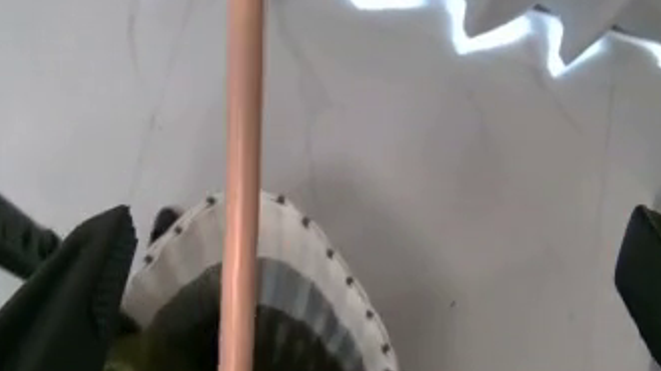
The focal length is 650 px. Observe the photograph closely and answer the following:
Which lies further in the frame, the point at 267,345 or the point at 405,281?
the point at 405,281

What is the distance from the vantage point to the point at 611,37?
1321 millimetres

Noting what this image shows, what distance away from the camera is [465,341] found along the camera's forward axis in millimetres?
1110

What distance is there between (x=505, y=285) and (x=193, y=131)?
2.025 feet

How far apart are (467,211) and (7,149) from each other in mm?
809

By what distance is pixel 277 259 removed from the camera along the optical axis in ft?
2.61

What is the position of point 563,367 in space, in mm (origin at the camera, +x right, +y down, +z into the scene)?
(406, 318, 1109)

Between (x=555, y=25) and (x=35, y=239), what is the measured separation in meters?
1.09

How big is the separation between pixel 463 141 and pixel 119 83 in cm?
63.1

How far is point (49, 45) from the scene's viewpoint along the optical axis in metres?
1.17

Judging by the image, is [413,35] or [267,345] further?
[413,35]

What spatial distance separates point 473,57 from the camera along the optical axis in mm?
1278

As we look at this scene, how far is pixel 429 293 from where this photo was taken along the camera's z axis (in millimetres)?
1129

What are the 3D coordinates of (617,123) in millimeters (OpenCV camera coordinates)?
(558, -119, 1280)

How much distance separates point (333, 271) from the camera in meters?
0.67

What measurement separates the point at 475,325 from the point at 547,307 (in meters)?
0.14

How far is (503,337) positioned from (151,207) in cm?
65.0

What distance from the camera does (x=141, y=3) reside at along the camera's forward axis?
1219mm

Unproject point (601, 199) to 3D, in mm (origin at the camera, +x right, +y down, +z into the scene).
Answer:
(509, 28, 1224)

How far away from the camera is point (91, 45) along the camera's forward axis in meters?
1.18

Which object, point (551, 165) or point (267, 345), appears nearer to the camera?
point (267, 345)
